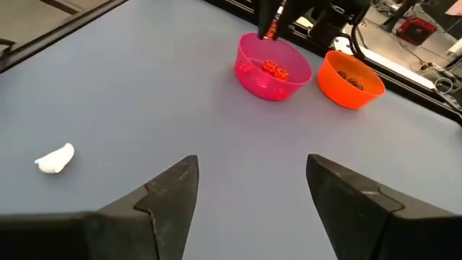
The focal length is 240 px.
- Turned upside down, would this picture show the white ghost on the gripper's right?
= yes
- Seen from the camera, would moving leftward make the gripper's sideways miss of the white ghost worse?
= no
